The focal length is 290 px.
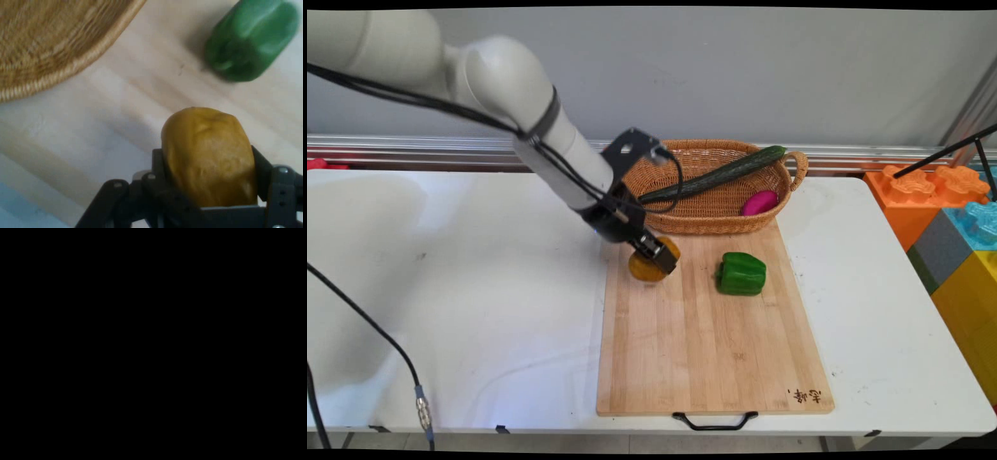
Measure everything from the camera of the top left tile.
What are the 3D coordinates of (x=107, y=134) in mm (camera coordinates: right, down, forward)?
(-40, 19, 262)

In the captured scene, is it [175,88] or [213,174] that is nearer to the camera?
[213,174]

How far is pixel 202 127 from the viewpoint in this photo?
5.97 inches

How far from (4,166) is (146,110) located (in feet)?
0.437

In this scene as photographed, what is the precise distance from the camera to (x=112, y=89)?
10.41 inches

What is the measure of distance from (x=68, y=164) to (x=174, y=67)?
13.2 cm

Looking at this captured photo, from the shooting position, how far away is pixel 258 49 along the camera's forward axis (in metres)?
0.230

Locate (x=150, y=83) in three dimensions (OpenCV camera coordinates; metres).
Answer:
(-0.001, -0.029, 0.270)

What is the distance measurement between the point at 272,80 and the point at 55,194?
0.234m

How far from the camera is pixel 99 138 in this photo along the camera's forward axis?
0.856ft

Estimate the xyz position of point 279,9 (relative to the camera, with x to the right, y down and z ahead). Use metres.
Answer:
(0.102, -0.083, 0.231)

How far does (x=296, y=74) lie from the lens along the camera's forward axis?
29.4 centimetres

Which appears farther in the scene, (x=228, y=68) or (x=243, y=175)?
(x=228, y=68)

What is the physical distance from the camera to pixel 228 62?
0.259 meters

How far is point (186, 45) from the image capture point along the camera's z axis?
0.278 m

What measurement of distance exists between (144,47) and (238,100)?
0.105 meters

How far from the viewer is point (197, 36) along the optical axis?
0.922ft

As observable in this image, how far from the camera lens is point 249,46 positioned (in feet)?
0.760

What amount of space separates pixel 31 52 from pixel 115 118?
0.092 metres

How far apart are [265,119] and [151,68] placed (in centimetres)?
12.4

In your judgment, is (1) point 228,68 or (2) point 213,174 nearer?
(2) point 213,174
